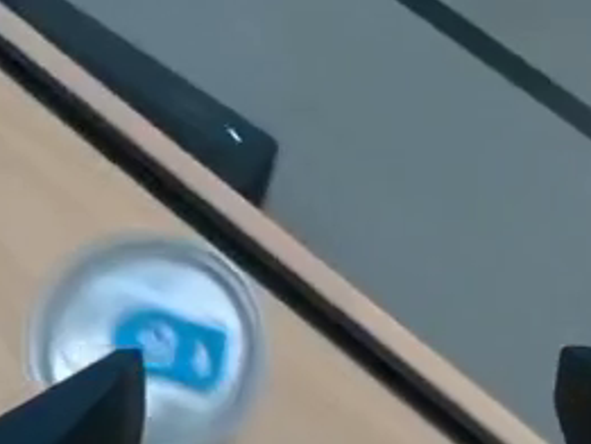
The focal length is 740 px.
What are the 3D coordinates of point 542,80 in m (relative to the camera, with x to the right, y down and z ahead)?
(0.519, -0.297, 1.560)

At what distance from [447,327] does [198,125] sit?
26.33 inches

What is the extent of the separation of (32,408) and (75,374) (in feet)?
0.039

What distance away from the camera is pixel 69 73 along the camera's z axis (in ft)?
1.258

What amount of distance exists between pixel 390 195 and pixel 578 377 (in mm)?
1283

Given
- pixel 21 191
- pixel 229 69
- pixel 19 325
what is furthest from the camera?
pixel 229 69

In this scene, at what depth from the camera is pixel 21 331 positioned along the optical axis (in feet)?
0.952

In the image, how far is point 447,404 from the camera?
1.082 feet

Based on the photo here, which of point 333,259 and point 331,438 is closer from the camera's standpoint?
point 331,438

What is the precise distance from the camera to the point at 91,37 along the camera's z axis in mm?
822

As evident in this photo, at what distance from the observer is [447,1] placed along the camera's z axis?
5.284 feet

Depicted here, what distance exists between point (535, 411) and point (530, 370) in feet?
0.233

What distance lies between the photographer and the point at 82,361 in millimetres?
166

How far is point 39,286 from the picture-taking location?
11.79 inches

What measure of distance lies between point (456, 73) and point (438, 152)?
20.3cm

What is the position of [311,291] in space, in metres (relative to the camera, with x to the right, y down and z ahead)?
(0.007, 0.032, 0.338)

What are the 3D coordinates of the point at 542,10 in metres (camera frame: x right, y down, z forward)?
(0.546, -0.468, 1.645)

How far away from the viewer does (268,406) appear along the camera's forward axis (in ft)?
0.964

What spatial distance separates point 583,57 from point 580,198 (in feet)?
1.159

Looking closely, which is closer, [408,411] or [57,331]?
[57,331]

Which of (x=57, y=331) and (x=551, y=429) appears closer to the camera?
(x=57, y=331)

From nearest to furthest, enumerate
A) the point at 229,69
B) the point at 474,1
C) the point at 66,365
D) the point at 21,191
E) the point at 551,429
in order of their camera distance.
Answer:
the point at 66,365 → the point at 21,191 → the point at 551,429 → the point at 229,69 → the point at 474,1

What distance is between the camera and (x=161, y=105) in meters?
0.801
